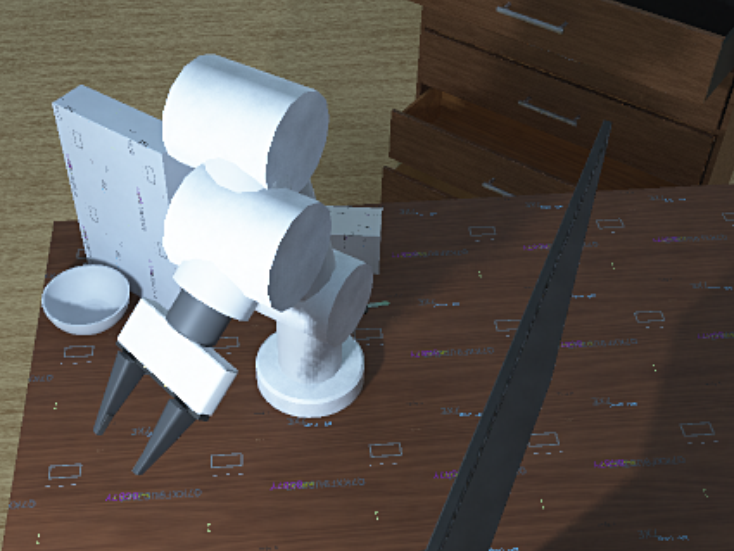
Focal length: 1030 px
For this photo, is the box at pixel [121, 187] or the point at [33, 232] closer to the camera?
box at pixel [121, 187]

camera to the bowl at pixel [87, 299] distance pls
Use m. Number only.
1.46

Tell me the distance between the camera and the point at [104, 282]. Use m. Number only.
1.46

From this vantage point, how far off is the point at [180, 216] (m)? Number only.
0.94

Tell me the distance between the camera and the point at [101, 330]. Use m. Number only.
1.39

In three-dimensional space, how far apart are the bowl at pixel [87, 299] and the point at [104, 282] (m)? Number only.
0.04

